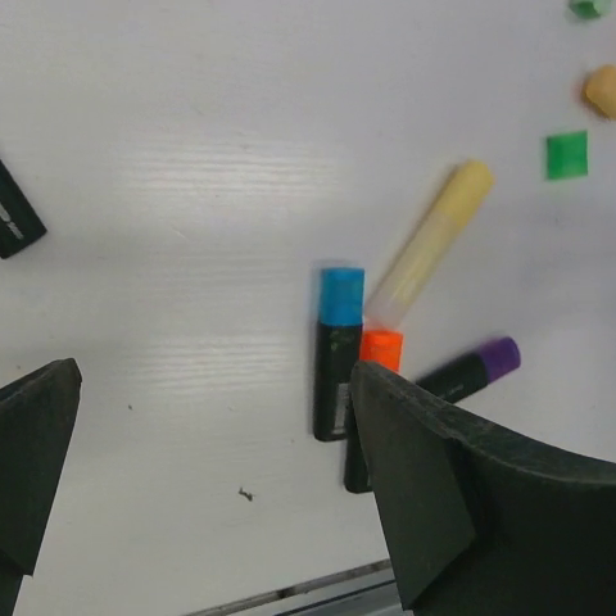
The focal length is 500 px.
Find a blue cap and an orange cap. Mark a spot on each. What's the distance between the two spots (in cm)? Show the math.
Blue cap: at (343, 282), depth ≈ 28.5 cm
Orange cap: at (380, 347), depth ≈ 30.2 cm
Gap in the image plane ≈ 4.6 cm
Depth gap = 30.2 − 28.5 = 1.7 cm
Total distance = √(gap in the image plane² + depth gap²) = √(4.6² + 1.7²) = 4.9 cm
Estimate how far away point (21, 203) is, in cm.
21.7
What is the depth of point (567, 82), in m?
0.34
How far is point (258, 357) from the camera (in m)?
0.29
